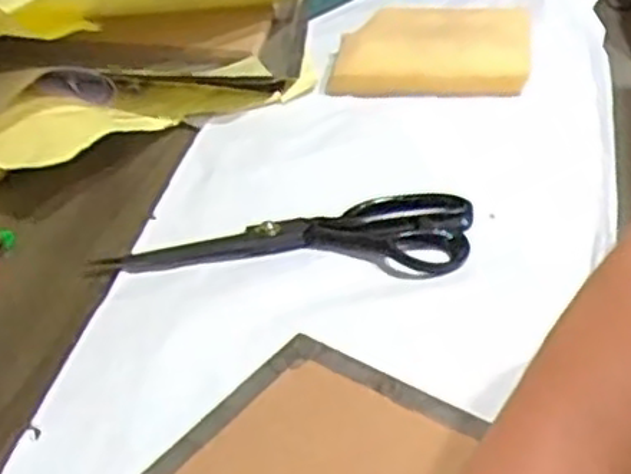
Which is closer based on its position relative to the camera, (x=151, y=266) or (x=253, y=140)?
(x=151, y=266)

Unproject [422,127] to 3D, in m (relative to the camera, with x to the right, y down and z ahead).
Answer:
(0.088, -0.091, 0.737)

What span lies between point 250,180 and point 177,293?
0.145 m

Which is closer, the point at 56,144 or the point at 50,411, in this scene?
the point at 50,411

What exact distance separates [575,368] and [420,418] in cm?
10.6

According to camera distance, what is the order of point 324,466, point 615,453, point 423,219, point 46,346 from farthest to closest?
point 423,219, point 46,346, point 324,466, point 615,453

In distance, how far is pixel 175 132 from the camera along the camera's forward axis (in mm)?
717

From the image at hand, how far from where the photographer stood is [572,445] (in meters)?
0.341

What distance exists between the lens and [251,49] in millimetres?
825

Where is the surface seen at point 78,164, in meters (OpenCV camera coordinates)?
(-0.172, -0.053, 0.639)

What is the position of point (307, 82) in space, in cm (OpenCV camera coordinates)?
(-0.7, -13.4, 77.0)

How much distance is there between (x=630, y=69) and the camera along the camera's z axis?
8.103 feet

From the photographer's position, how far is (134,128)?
2.223 ft

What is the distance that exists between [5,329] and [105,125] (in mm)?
187

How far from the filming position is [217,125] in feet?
2.371

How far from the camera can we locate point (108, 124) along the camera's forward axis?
0.668 m

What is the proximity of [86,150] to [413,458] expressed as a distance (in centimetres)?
33.9

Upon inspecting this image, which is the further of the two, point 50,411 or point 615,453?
point 50,411

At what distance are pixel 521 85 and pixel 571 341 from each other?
403mm

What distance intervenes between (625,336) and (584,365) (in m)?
0.020

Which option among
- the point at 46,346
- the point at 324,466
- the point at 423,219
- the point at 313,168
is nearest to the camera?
the point at 324,466

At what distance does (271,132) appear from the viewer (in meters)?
0.720

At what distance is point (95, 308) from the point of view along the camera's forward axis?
21.83 inches
